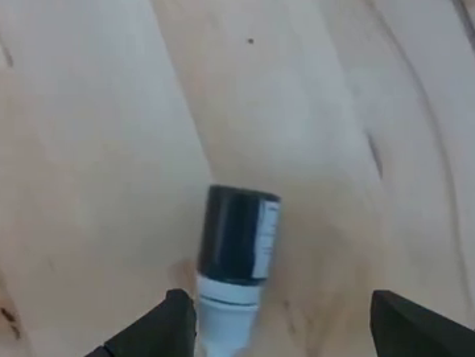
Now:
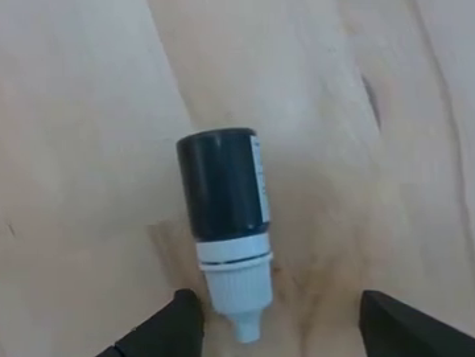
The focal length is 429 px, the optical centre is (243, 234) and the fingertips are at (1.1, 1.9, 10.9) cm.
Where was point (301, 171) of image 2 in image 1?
[311, 216]
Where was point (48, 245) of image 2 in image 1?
[82, 279]
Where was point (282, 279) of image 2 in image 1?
[292, 312]
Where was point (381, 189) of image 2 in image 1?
[383, 235]
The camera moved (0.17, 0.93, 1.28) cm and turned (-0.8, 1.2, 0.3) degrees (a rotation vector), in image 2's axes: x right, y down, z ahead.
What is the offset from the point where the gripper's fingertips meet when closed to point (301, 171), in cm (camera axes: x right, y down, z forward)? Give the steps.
Same point in image 1: (311, 216)
Lens distortion: small
Corrected for the turn = (311, 216) rotated by (0.8, -1.2, -0.3) degrees = (302, 210)
Parallax in y = 210 - 171 = 39 px
Pixels from centre = 210 - 234 = -24 px
Depth = (focal length · move down - pixels from centre · move ahead) / parallax = (429 · 0.93 - (-24) · 1.28) / 39 = (398.97 - (-30.72)) / 39 = 429.69 / 39 = 11.0 cm
Right of the camera = (x - centre x) · depth / focal length = (301 - 243) · 11.0 / 429 = 1.5 cm
Down from the camera = (y - centre y) · depth / focal length = (171 - 234) · 11.0 / 429 = -1.6 cm
From the fingertips = (right, down, depth) - fingertips = (1.5, -1.6, 11.0) - (1.1, 1.9, 10.9) = (0.4, -3.5, 0.1) cm
Between the fingers? no
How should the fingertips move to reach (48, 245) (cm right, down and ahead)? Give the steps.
Same point in image 1: (82, 279)
Lens distortion: small
Corrected for the turn = (82, 279) rotated by (0.8, -1.2, -0.3) degrees = (72, 274)
Parallax in y = 274 - 245 = 29 px
Pixels from centre = 274 - 234 = 40 px
Depth = (focal length · move down - pixels from centre · move ahead) / parallax = (429 · 0.93 - 40 · 1.28) / 29 = (398.97 - 51.2) / 29 = 347.77 / 29 = 12.0 cm
Right of the camera = (x - centre x) · depth / focal length = (48 - 243) · 12.0 / 429 = -5.5 cm
Down from the camera = (y - centre y) · depth / focal length = (245 - 234) · 12.0 / 429 = 0.3 cm
From the fingertips = (right, down, depth) - fingertips = (-5.5, 0.3, 12.0) - (1.1, 1.9, 10.9) = (-6.6, -1.6, 1.1) cm
Between the fingers? no
